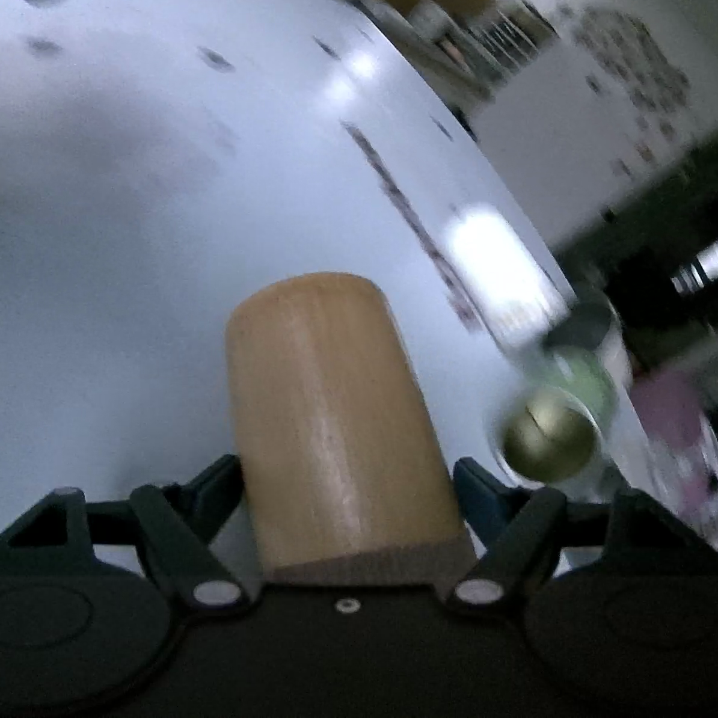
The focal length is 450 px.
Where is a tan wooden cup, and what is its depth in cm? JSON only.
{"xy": [331, 418], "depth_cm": 11.9}
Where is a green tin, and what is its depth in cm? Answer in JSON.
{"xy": [553, 424], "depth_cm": 25.7}
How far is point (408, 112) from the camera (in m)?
0.498
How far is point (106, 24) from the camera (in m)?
0.233
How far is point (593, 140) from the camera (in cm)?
222.1
